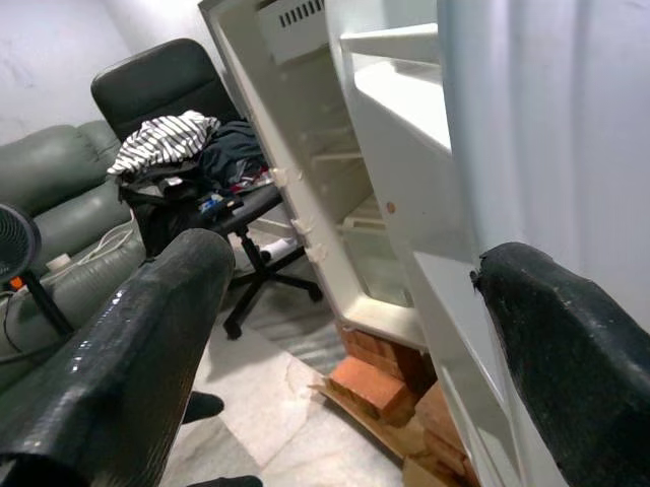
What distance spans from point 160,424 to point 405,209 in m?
0.451

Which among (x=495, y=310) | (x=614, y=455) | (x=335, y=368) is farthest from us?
(x=335, y=368)

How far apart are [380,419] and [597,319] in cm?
100.8

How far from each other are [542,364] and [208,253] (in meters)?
0.071

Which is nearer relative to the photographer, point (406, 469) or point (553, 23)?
point (553, 23)

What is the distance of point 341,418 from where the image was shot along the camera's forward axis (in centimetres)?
105.1

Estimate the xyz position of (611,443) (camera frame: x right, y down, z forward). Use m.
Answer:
(0.043, 0.030, 0.061)

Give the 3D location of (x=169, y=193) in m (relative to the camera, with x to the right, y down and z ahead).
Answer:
(-0.474, -0.145, 1.240)

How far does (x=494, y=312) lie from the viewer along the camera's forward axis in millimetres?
95

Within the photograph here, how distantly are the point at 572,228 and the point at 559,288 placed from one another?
8.4 centimetres

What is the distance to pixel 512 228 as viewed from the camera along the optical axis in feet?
0.450

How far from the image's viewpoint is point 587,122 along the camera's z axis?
125 mm

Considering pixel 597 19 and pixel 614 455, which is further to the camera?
pixel 597 19

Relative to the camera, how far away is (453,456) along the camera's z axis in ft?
2.557

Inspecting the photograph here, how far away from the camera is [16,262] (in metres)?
1.170

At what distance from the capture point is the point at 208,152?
1.406 m

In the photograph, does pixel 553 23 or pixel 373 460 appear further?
pixel 373 460

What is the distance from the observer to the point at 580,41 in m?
0.114

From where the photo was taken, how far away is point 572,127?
126 mm

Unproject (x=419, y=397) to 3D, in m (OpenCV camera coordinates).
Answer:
(0.238, 0.391, 1.016)

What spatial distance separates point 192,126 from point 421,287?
1101 millimetres

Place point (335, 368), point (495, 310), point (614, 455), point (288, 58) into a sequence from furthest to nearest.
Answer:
point (335, 368)
point (288, 58)
point (495, 310)
point (614, 455)

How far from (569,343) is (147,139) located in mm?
1411
